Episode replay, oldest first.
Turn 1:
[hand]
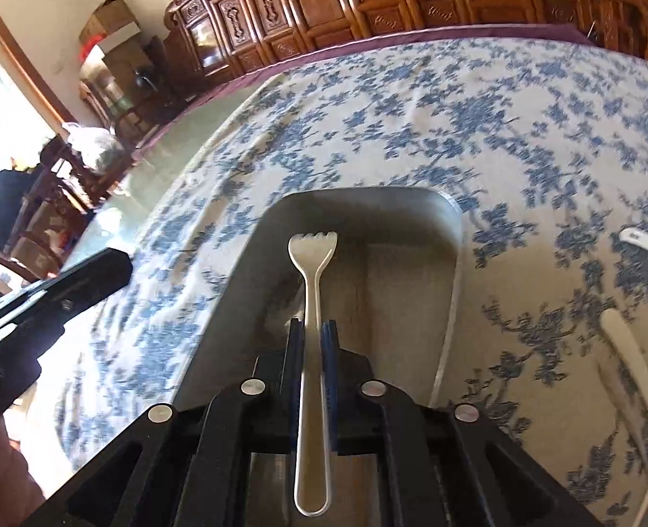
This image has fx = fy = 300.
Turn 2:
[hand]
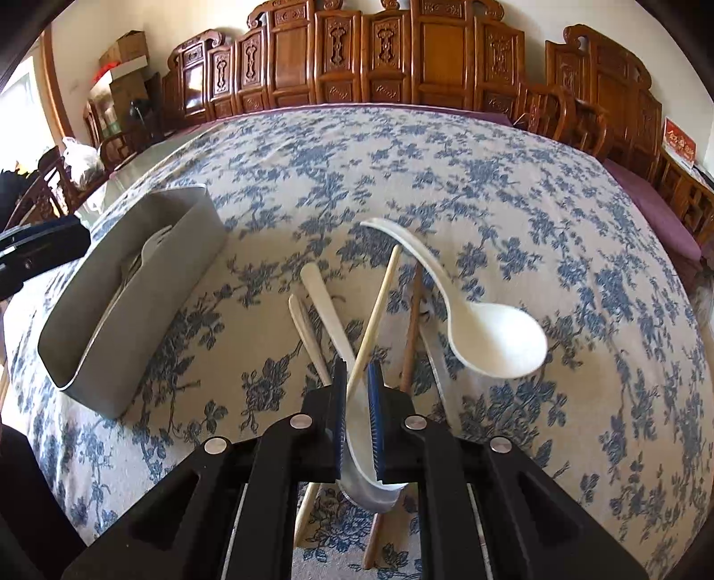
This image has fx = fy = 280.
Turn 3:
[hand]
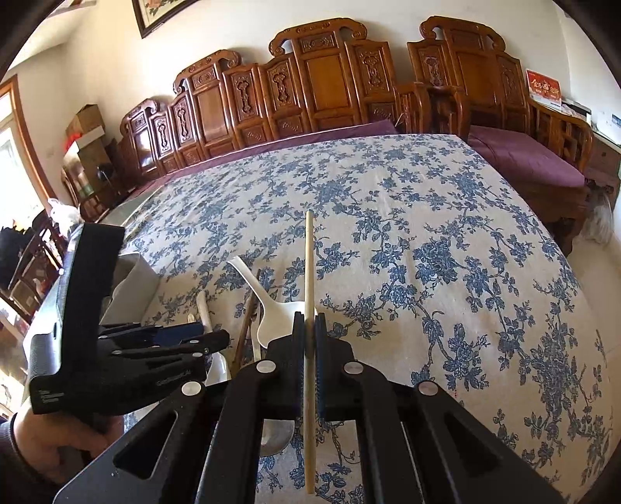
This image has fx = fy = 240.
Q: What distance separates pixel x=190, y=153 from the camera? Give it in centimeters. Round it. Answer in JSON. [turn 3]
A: {"estimate_cm": 133}
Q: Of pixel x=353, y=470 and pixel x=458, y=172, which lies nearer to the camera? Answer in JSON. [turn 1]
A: {"estimate": "pixel x=353, y=470"}
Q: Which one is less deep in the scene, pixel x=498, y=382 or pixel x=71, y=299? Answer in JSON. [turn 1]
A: {"estimate": "pixel x=71, y=299"}
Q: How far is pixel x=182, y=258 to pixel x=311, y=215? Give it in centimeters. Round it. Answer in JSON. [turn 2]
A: {"estimate_cm": 12}
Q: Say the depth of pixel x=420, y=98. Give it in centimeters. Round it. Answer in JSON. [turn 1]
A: {"estimate_cm": 30}
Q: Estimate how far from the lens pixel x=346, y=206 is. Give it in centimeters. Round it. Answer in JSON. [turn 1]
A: {"estimate_cm": 18}
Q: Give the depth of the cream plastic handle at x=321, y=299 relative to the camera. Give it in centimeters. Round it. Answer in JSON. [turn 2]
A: {"estimate_cm": 18}
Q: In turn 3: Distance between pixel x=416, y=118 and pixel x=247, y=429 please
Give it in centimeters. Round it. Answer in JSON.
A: {"estimate_cm": 87}
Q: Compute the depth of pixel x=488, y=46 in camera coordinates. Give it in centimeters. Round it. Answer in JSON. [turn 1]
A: {"estimate_cm": 34}
